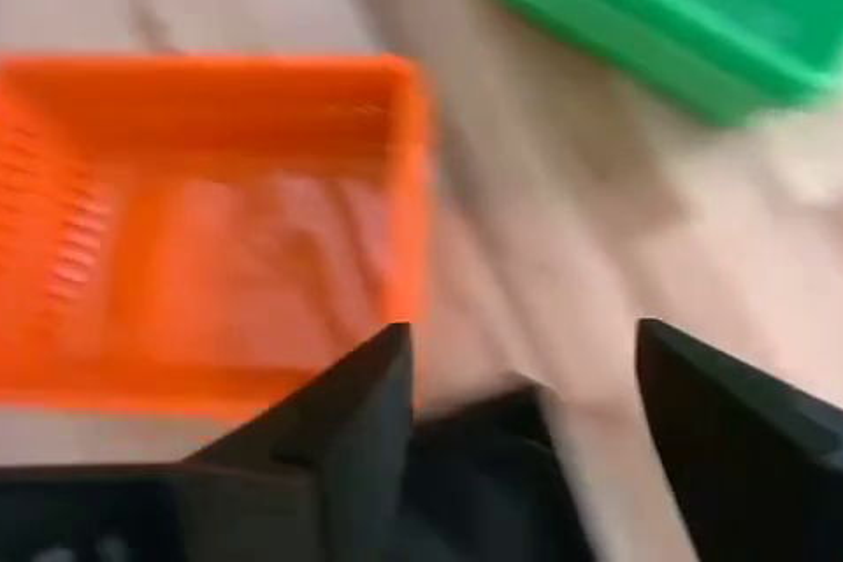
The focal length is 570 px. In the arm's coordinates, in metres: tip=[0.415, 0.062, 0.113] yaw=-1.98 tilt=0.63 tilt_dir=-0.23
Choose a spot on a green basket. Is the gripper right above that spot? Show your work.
Green basket: at (799, 2)
Going straight down, the gripper lands at: (541, 372)
Offset right in the picture ≈ 0.118 m
Offset up in the picture ≈ 0.159 m
Picture right, in the arm's axes = (cos(yaw), sin(yaw)) = (cos(-1.98), sin(-1.98)) = (-0.398, -0.917)
Picture up, in the arm's axes = (-sin(yaw), cos(yaw)) = (0.917, -0.398)
Move = offset right * picture right + offset up * picture up = 0.118 * (-0.398, -0.917) + 0.159 * (0.917, -0.398) = (0.099, -0.171) m
Target = tip + move = (0.415, 0.062) + (0.099, -0.171) = (0.514, -0.109) m
Distance to move = sqrt(0.099^2 + (-0.171)^2) = 0.198 m
Lined up (within 0.02 m)? 0.198 >= 0.02, so no
